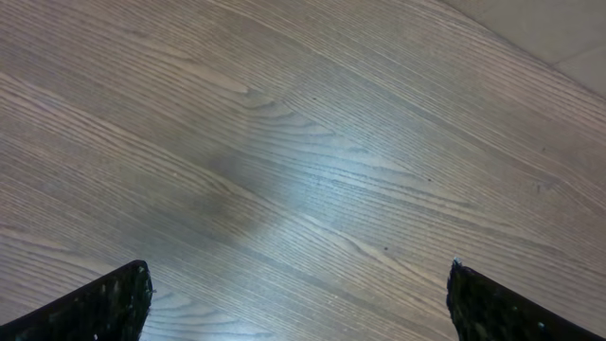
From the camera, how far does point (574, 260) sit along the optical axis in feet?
1.585

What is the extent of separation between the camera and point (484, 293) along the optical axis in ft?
0.253

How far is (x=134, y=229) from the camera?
1.282 feet

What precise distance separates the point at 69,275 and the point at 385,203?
16.60 inches

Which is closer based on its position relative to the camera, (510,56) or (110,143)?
(110,143)

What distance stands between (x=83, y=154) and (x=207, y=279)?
22.3 cm

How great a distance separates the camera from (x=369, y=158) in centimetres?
43.7

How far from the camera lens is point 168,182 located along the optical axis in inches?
15.63

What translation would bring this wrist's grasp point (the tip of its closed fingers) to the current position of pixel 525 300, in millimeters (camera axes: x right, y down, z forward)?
(52, -4, -25)

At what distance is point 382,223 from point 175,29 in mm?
383

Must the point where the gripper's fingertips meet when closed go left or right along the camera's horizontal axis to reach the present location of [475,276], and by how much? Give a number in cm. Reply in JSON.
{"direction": "right", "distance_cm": 4.7}

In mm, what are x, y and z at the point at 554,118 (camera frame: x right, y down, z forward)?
(396, -83, 482)

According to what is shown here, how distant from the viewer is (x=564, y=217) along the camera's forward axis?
1.581ft

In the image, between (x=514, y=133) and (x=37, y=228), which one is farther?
(x=514, y=133)

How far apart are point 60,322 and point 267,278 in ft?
1.216

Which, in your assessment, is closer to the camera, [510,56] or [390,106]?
[390,106]

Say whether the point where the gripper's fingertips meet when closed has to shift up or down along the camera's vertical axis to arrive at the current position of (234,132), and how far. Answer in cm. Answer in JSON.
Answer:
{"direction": "up", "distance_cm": 8.6}

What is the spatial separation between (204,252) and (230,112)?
18.8 centimetres

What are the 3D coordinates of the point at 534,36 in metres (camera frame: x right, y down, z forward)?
(0.338, -0.198, 0.447)

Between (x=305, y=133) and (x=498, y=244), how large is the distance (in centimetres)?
33.9

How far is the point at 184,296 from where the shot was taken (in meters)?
0.398

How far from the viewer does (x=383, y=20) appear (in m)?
0.443

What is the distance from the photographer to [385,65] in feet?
1.454

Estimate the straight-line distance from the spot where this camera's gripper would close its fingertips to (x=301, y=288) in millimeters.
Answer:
349

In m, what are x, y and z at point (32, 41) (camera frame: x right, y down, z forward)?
(-0.336, -0.161, 0.377)
